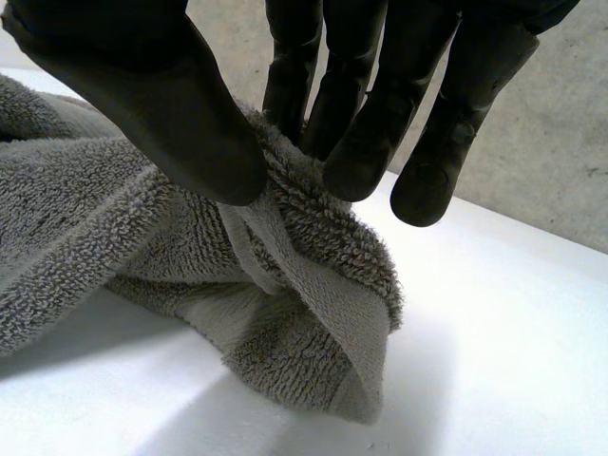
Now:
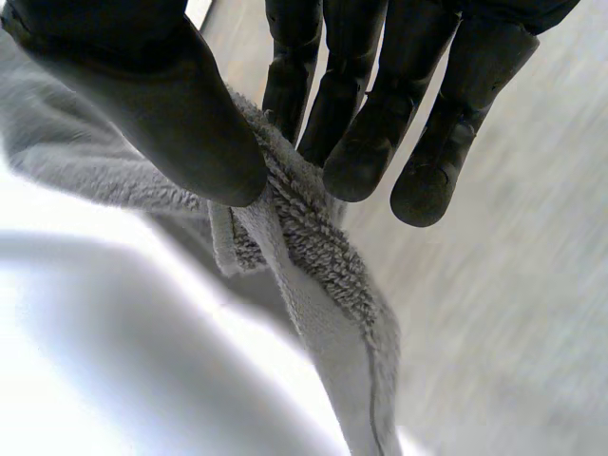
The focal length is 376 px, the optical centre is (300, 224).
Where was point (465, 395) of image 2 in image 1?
[511, 142]
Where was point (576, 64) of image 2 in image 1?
out of view
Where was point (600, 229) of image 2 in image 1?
out of view
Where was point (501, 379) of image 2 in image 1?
[543, 116]
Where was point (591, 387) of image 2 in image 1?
out of view
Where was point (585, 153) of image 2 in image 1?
out of view
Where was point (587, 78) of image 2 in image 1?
out of view
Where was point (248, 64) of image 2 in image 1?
out of view
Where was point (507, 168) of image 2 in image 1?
out of view
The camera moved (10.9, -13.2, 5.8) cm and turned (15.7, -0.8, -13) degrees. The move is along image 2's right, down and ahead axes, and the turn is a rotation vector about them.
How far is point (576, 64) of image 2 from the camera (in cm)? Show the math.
Match in image 1: out of view, so can't triangulate
Depth: about 49.7 cm
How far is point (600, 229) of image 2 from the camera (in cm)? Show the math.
Match in image 1: out of view, so can't triangulate
Depth: about 46.4 cm
